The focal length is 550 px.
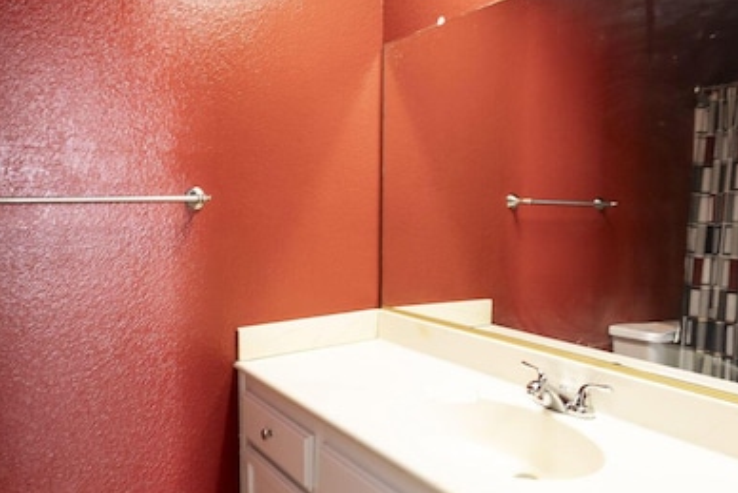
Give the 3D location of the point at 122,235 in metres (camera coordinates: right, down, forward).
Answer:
(-0.64, -0.03, 1.35)

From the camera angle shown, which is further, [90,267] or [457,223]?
[457,223]

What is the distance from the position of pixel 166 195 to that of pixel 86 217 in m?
0.21

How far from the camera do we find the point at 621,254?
4.48ft

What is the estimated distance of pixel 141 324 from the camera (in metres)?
1.40

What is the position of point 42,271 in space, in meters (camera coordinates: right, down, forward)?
(-0.79, 0.06, 1.24)

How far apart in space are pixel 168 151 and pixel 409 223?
819 mm

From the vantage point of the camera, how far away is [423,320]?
1.74 metres

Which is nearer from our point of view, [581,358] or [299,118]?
[581,358]

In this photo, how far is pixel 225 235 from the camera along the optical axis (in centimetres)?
154

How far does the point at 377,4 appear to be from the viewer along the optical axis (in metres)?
1.85

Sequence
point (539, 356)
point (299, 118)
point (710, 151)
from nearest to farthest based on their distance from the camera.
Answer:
point (710, 151) < point (539, 356) < point (299, 118)

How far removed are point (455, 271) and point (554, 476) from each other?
673 mm

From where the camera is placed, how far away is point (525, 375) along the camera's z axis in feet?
4.73

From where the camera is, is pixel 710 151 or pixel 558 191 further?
pixel 558 191

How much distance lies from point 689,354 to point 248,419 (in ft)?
3.49

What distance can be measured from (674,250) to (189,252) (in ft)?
3.79

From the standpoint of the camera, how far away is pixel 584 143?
4.70ft

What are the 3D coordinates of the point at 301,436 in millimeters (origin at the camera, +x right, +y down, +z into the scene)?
(-163, 440, 1292)

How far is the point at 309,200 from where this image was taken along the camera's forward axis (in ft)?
5.63

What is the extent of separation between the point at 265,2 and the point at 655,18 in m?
1.00

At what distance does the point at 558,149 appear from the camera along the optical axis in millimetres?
1500

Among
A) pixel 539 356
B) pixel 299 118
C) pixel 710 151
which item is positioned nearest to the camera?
pixel 710 151
